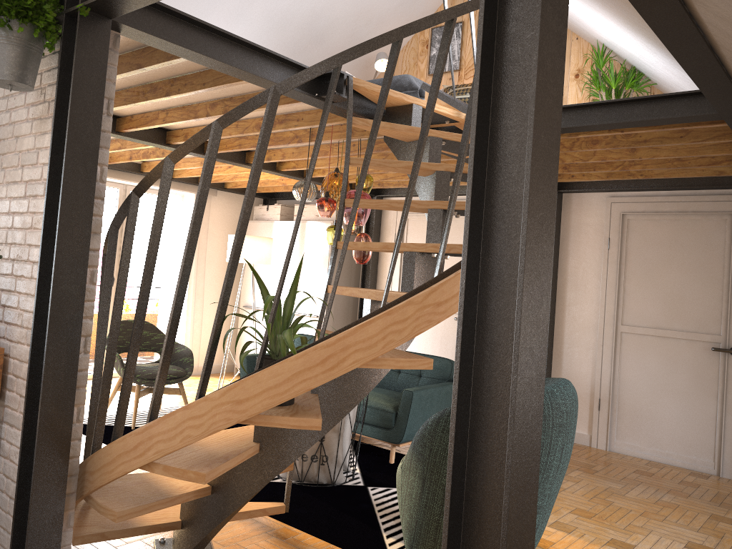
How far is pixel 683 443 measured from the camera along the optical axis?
17.5 ft

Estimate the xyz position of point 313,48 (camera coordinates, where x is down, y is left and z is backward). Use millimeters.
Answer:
(-2169, 574, -6915)

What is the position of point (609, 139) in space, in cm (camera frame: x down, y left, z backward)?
(-73, -164, -426)

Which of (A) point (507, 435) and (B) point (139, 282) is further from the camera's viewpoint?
(B) point (139, 282)

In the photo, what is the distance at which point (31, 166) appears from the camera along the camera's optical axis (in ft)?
9.28

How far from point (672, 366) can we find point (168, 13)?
484 cm

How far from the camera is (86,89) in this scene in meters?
2.48

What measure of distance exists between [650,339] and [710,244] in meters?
0.95

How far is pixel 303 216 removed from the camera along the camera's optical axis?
7665 mm

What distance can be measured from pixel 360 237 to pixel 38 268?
2.51 metres

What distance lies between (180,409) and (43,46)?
1.59m

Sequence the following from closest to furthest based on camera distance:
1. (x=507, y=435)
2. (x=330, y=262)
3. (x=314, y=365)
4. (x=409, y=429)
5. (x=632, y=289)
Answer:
1. (x=507, y=435)
2. (x=314, y=365)
3. (x=330, y=262)
4. (x=409, y=429)
5. (x=632, y=289)

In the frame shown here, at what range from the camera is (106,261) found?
9.09 feet

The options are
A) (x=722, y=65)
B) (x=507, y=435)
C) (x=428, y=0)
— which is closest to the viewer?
(x=507, y=435)

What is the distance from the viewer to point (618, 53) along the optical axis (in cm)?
516

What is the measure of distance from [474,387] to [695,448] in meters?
4.90

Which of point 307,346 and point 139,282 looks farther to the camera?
point 139,282

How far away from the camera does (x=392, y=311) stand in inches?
89.3

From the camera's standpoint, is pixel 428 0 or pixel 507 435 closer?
pixel 507 435

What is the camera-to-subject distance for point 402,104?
378 centimetres

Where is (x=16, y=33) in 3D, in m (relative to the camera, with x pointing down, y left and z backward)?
(-0.86, 1.40, -2.53)

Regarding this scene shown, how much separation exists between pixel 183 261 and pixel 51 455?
0.90 m

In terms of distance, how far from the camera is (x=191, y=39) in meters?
2.91
